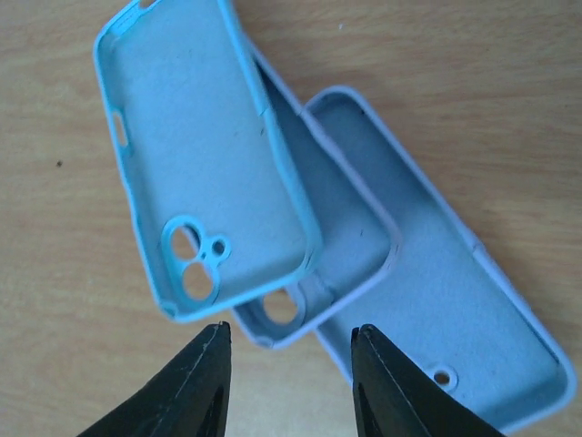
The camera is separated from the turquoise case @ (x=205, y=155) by 15.6 centimeters.
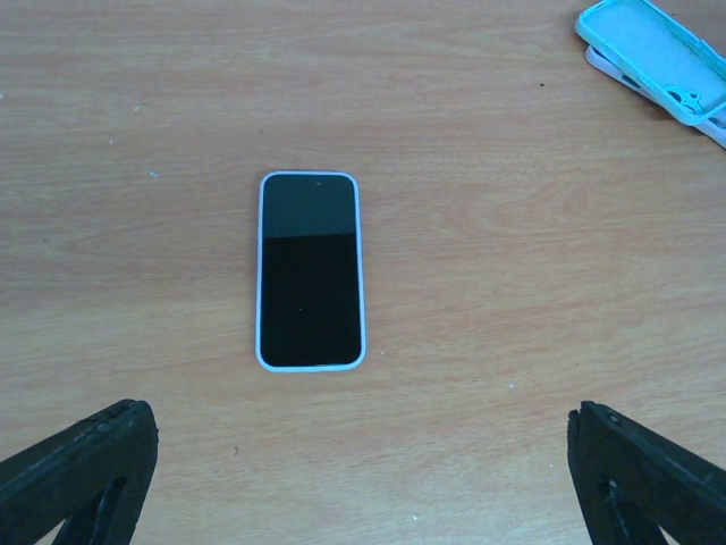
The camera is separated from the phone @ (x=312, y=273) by 32.3 centimeters.
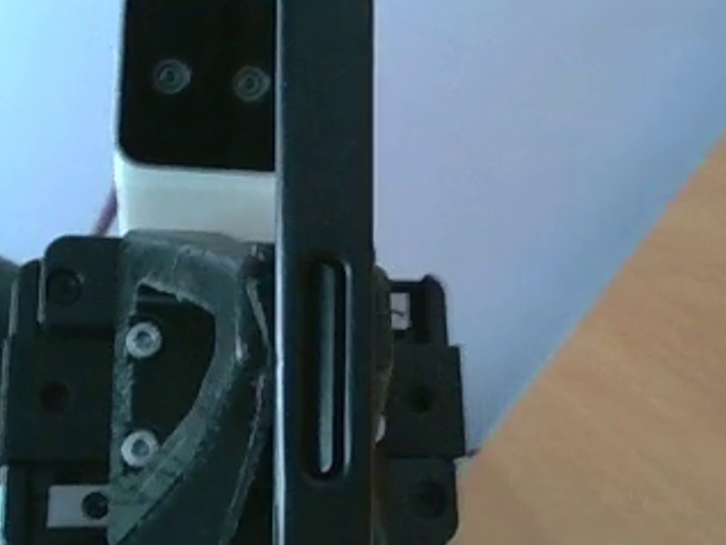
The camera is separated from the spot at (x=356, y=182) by 7.2 centimeters.
